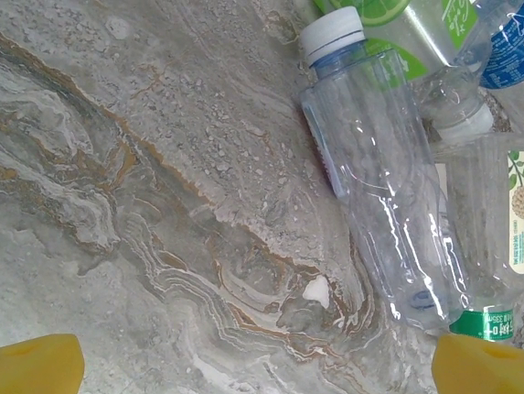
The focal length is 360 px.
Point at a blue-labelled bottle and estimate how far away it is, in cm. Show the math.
Position in the image: (359, 108)
Endpoints: (333, 188), (431, 153)
Apparent size = sqrt((431 - 333)^2 + (188 - 153)^2) = 104 px
True size: about 5.6 cm
Depth = focal length * true size / apparent size = 360 * 5.6 / 104 = 19.4 cm
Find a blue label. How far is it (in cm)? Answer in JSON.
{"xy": [514, 62], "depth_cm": 24.4}
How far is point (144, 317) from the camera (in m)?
0.174
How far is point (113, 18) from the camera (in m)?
0.168
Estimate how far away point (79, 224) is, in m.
0.161
